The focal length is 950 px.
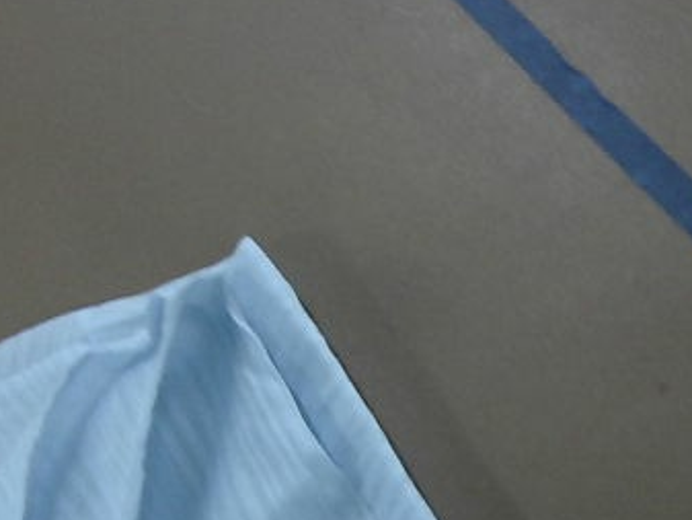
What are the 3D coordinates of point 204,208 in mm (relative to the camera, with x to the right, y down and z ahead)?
(-40, -14, 278)

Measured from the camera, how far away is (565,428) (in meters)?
0.216

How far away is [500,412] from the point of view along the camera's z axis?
22.4cm

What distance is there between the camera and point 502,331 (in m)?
0.229

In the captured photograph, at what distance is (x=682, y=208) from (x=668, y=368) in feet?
0.128

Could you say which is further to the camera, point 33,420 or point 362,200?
point 33,420

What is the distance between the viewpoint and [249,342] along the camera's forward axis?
0.246 meters

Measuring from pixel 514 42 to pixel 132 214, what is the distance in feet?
0.395

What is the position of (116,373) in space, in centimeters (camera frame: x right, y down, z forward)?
(-6.3, 3.1, 26.8)

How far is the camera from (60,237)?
0.972 feet

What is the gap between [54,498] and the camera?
0.266m

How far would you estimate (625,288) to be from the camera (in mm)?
220

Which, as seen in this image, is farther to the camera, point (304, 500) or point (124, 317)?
point (124, 317)

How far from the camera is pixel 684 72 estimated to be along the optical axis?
0.230 metres

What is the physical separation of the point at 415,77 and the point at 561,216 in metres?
0.059

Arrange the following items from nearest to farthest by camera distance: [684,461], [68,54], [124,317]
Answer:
1. [684,461]
2. [124,317]
3. [68,54]

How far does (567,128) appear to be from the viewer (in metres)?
0.238

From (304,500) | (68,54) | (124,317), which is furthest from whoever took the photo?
(68,54)

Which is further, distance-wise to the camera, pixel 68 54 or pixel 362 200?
pixel 68 54

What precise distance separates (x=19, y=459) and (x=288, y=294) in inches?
3.75

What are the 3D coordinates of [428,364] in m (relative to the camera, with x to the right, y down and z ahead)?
(0.020, 0.026, 0.235)

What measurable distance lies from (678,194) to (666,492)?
71 millimetres

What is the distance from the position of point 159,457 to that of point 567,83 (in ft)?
0.472
